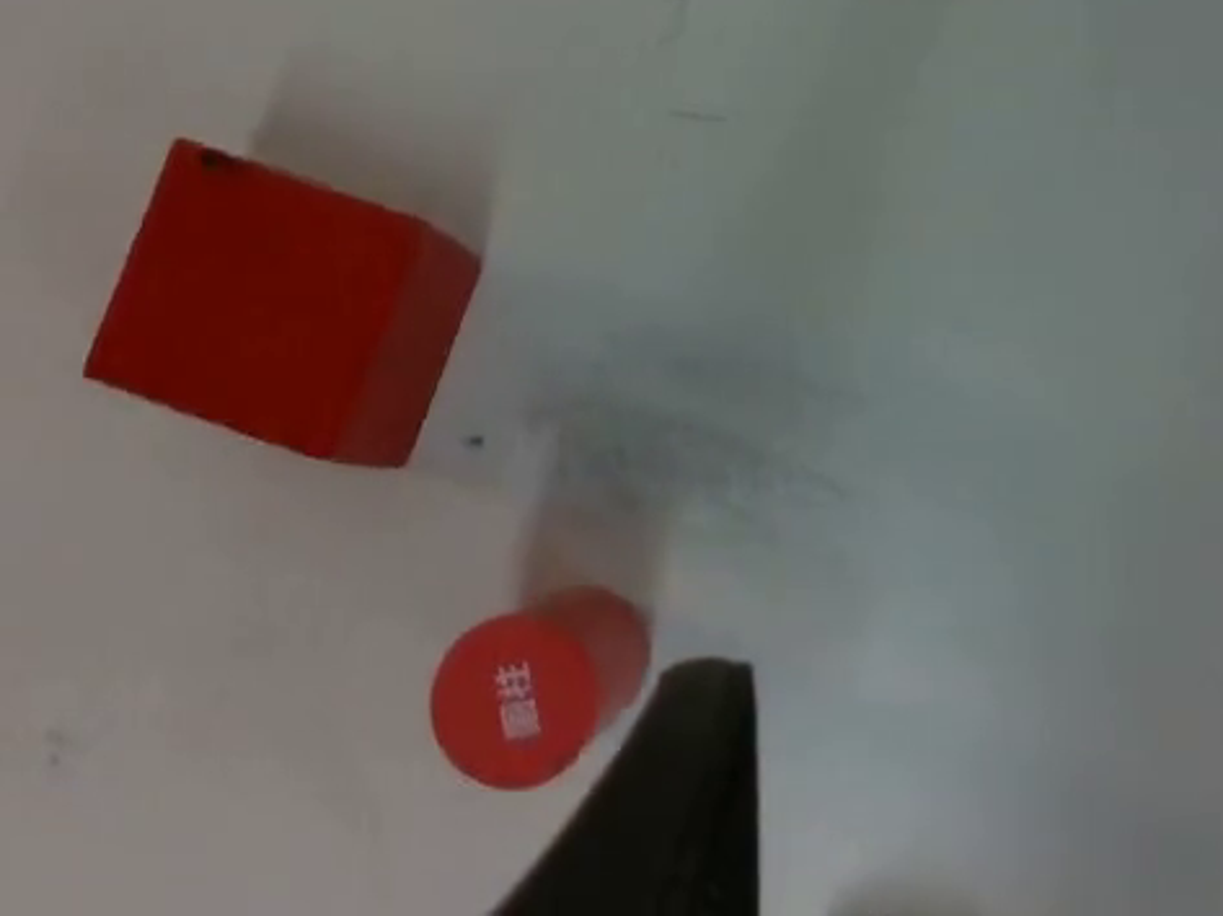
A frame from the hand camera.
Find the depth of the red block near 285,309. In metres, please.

0.290 m

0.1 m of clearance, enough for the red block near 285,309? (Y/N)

Y

